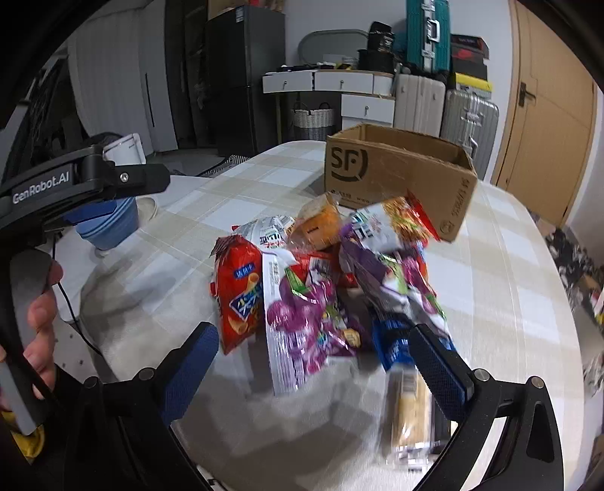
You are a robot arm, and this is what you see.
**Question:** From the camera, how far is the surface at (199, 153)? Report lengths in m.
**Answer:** 2.502 meters.

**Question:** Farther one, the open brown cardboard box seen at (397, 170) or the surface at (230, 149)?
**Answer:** The surface at (230, 149).

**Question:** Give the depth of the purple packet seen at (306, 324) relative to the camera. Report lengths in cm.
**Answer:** 15.8 centimeters.

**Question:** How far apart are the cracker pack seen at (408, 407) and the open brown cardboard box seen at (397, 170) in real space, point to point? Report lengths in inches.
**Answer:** 11.4 inches.

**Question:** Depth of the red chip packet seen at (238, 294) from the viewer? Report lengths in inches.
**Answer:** 6.5 inches.

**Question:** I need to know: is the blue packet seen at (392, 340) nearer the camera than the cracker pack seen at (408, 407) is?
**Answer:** Nope.

